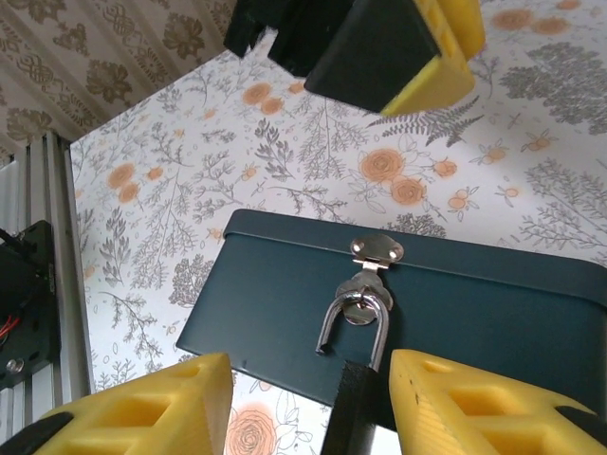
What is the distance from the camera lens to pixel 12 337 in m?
0.364

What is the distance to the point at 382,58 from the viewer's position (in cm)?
13.8

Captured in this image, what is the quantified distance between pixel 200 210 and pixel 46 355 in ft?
0.639

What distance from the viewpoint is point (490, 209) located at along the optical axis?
294mm

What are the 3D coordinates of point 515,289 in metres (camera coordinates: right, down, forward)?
(0.075, 0.022, 0.132)

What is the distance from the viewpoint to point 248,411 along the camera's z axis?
10.45 inches

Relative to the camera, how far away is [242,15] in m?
0.139

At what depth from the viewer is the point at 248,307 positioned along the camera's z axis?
166 mm

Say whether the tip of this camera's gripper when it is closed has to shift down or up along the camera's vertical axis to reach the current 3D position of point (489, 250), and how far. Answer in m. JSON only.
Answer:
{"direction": "up", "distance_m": 0.027}

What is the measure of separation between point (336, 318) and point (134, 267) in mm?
295

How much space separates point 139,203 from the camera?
42.9 cm

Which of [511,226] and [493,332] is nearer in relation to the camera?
[493,332]

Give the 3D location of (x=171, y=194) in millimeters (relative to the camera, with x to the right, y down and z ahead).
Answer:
(-154, -37, 420)

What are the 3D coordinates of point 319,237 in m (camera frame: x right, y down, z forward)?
(0.006, 0.005, 0.172)

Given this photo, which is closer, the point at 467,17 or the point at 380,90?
the point at 380,90

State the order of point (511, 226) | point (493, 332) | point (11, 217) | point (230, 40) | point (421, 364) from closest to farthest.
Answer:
point (421, 364)
point (493, 332)
point (230, 40)
point (511, 226)
point (11, 217)

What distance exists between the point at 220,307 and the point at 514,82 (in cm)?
35.2

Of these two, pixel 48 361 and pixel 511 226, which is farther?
pixel 48 361

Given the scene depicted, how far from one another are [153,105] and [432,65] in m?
0.502

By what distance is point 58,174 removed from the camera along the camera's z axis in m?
0.517

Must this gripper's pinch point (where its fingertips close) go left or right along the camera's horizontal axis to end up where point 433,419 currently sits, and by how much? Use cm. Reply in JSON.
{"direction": "right", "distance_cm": 2.0}

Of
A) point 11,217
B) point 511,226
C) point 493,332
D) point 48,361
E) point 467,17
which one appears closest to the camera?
point 493,332

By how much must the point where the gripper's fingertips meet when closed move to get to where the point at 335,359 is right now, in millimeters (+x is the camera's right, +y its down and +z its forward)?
(10, 15, 48)

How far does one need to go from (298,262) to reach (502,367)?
8.9 centimetres

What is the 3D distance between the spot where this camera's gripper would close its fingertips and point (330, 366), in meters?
0.051

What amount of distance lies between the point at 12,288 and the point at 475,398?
0.437m

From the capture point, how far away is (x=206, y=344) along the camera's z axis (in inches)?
6.46
